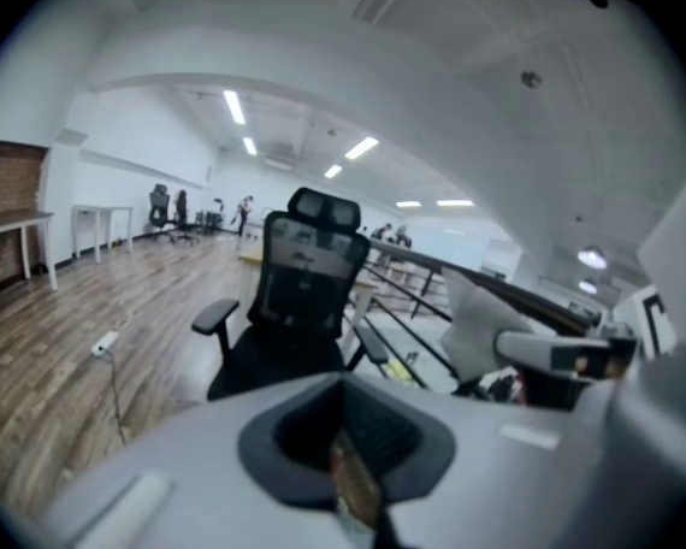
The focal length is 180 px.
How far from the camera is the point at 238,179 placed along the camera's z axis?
5101 millimetres

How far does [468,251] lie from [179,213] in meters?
7.257

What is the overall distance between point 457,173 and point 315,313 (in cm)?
244.3

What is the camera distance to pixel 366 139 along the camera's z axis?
2958 millimetres

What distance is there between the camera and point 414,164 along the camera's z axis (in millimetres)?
3873

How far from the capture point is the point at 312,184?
5693 millimetres

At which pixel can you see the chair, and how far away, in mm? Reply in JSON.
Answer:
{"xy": [301, 301], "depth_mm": 820}

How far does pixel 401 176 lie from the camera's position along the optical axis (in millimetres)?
4630

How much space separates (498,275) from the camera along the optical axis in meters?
4.059

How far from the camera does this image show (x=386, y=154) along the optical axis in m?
3.865

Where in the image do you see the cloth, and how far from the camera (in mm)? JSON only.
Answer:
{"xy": [477, 323], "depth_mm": 159}

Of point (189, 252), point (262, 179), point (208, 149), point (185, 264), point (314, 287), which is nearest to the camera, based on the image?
point (314, 287)

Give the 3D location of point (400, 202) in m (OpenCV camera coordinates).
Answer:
(1.959, -2.474, 5.885)

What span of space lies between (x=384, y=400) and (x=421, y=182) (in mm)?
5681

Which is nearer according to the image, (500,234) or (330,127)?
(330,127)

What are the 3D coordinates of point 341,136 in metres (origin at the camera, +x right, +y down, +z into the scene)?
(-0.028, -3.292, 3.757)

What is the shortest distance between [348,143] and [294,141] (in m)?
1.597

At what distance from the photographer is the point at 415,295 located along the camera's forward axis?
939 mm

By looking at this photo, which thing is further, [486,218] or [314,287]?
[486,218]
